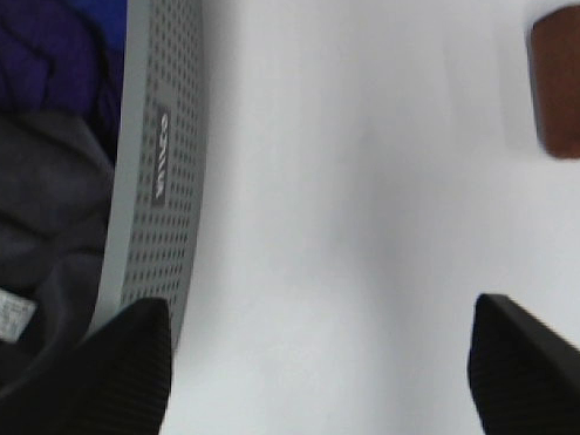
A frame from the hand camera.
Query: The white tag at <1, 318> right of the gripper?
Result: nope
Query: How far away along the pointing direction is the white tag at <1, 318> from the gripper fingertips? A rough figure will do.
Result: 23 cm forward.
